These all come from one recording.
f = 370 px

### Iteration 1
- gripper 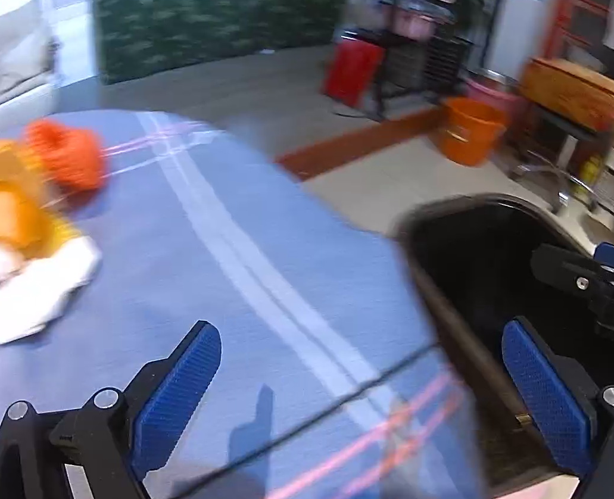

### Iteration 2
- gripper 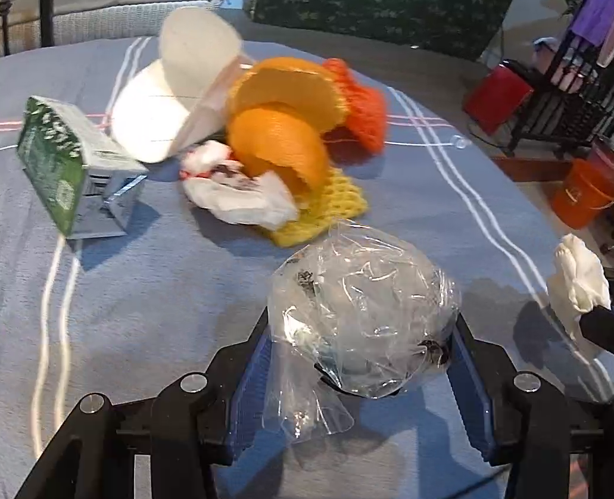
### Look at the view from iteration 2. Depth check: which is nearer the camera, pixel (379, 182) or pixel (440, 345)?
Pixel (440, 345)

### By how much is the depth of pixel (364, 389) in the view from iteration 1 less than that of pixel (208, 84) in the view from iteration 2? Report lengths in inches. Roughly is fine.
3 inches

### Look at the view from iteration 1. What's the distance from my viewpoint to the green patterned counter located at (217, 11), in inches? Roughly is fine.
77 inches

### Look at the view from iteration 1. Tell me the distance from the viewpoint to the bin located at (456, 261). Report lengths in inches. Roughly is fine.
16 inches

